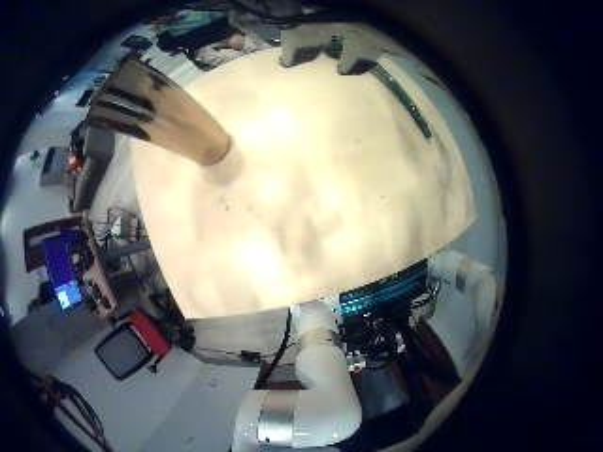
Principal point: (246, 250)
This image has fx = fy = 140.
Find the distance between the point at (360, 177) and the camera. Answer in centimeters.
about 22.3 cm
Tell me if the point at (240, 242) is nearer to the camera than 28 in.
yes
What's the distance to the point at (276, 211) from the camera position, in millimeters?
about 289 mm
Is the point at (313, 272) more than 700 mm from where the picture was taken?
no
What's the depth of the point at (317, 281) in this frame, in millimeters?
about 295 mm
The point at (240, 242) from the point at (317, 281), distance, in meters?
about 0.199 m
